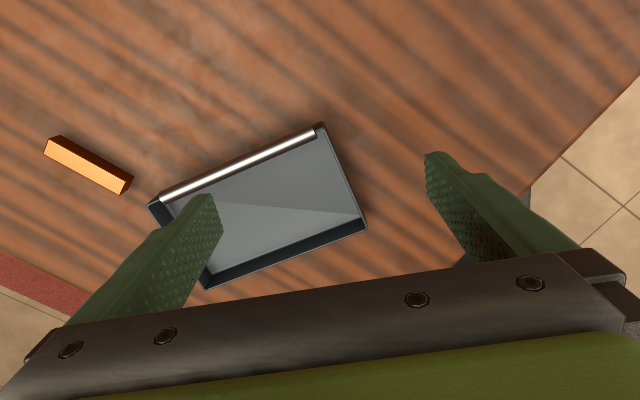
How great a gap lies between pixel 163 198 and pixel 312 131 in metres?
0.175

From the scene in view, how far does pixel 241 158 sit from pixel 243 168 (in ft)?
0.034

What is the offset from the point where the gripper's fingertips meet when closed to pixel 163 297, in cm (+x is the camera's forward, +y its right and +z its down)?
(-6.0, -5.5, 3.7)

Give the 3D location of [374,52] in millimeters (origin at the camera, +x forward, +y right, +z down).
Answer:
(362, 56, -152)

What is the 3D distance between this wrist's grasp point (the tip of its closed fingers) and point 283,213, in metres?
0.250

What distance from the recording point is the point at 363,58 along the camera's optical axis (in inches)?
14.36

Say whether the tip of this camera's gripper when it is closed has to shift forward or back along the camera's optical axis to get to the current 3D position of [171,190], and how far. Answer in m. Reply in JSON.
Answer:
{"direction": "forward", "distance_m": 0.188}

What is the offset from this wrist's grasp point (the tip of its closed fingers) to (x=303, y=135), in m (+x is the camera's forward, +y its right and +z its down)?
(0.162, -0.016, -0.061)

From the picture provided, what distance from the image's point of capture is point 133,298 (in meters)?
0.110

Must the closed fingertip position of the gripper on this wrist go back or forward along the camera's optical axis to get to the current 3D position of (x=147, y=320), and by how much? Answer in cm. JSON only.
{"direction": "back", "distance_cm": 10.9}

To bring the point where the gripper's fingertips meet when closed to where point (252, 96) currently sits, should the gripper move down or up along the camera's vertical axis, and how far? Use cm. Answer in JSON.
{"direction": "up", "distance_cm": 10.9}

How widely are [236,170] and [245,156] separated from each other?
18 mm

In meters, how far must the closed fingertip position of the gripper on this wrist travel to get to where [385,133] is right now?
0.234

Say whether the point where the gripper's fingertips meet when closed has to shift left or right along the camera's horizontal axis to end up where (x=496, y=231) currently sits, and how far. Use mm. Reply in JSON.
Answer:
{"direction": "right", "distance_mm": 52}

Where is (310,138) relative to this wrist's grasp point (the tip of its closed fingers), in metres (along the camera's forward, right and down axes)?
(0.164, -0.009, -0.058)

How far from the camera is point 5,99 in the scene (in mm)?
384

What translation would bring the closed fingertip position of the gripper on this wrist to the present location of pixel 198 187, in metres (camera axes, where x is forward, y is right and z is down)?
(0.185, -0.127, -0.010)

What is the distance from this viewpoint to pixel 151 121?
39.2 cm

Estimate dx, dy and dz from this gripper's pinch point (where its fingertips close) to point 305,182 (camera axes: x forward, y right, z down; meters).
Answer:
(0.229, -0.017, -0.018)

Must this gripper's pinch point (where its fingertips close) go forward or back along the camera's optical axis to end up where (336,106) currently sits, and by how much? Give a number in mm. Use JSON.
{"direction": "forward", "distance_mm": 198}
